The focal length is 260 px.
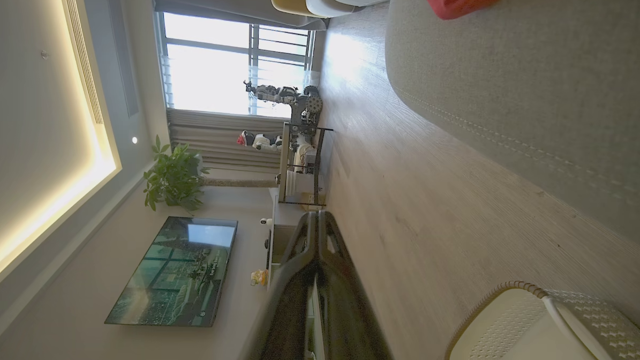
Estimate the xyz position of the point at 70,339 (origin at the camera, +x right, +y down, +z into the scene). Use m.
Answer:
(-1.782, 1.140, 1.813)

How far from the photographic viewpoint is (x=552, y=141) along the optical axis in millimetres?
196

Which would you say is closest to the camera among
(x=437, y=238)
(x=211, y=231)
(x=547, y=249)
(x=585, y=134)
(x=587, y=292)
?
(x=585, y=134)

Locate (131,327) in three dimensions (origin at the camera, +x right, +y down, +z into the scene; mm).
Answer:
(-1375, 1078, 1897)

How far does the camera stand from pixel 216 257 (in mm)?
2393

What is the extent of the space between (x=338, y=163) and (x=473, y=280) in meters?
1.577

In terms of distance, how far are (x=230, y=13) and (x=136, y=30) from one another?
1223 millimetres

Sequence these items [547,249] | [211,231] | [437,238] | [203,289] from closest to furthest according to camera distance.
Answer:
[547,249], [437,238], [203,289], [211,231]

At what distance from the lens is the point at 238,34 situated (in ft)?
11.167

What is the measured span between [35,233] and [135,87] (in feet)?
6.778

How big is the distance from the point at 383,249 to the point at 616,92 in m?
1.103

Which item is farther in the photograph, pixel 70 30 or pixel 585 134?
pixel 70 30

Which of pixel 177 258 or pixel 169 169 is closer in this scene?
pixel 177 258

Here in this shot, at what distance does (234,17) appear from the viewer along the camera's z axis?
311.6 centimetres

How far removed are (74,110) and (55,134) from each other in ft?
1.123

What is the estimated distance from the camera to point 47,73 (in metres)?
2.327

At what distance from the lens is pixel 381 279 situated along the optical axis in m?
1.199

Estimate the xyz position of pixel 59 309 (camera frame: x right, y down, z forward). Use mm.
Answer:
(-2042, 1019, 1987)

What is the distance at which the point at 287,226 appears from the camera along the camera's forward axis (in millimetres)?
2368

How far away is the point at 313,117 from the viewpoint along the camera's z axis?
3313 millimetres

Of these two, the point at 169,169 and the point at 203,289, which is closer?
the point at 203,289

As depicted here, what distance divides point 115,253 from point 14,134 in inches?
51.29

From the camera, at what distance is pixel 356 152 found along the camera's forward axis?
66.27 inches
